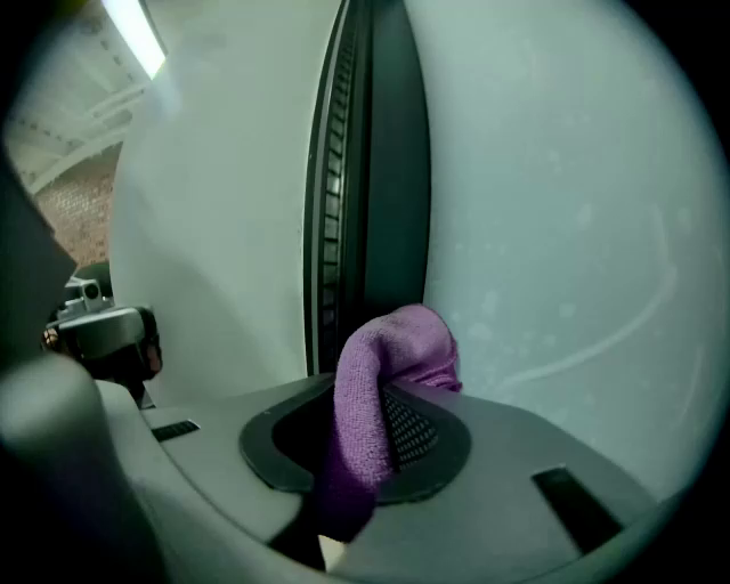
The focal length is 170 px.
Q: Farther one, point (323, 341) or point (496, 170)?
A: Point (323, 341)
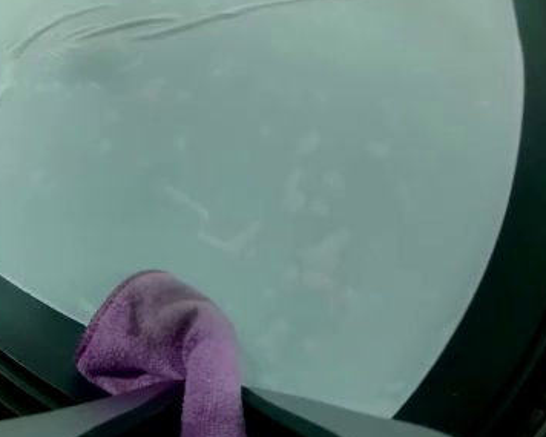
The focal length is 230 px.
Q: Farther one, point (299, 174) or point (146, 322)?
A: Point (299, 174)
